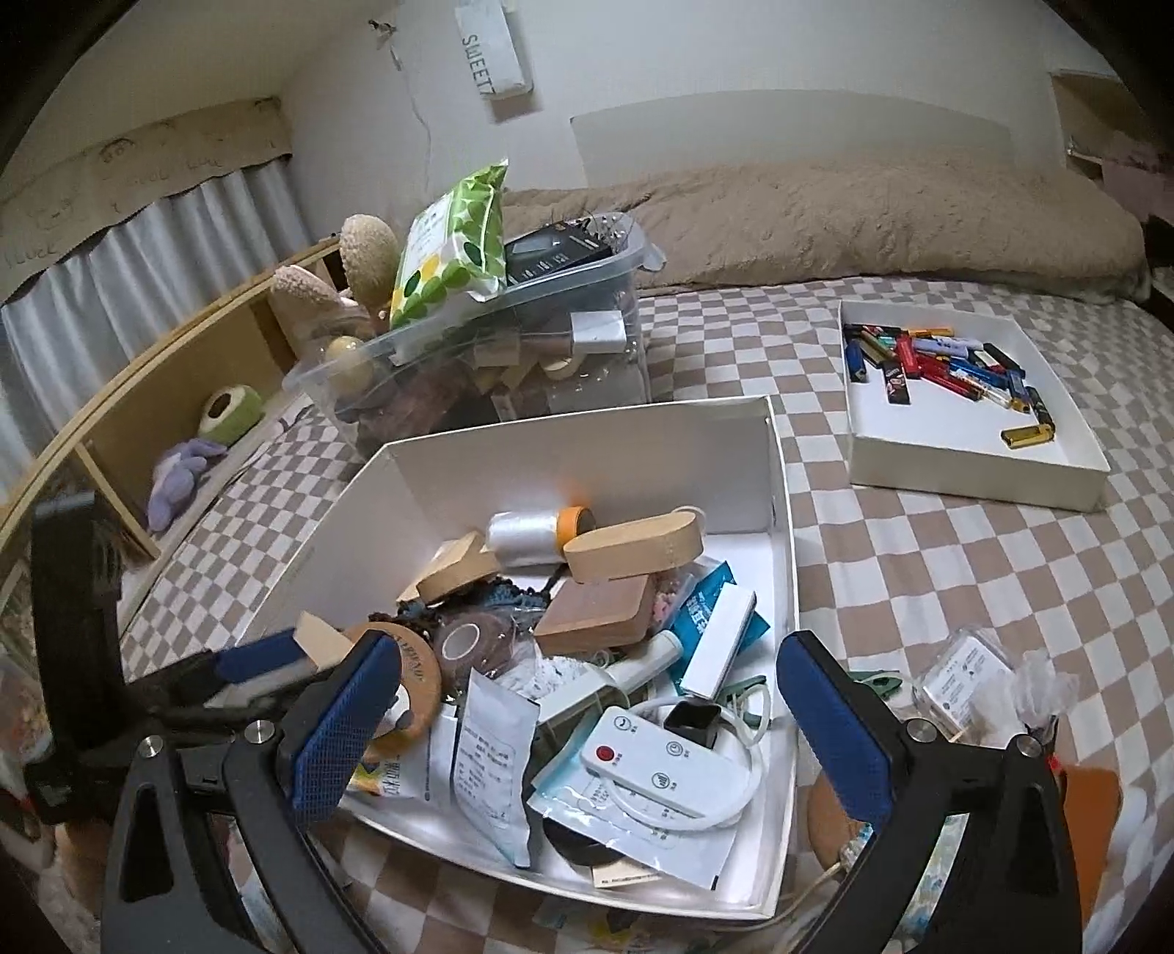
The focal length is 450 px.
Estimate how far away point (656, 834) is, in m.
0.160
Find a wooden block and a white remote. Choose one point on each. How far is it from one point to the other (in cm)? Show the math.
Wooden block: at (650, 544), depth ≈ 27.2 cm
White remote: at (670, 770), depth ≈ 18.5 cm
Offset in the image plane ≈ 10.1 cm
Depth offset = 27.2 - 18.5 = 8.7 cm
Distance = √(offset in the image plane² + depth offset²) = √(10.1² + 8.7²) = 13.3 cm
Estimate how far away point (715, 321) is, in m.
0.614
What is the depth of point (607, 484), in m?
0.326
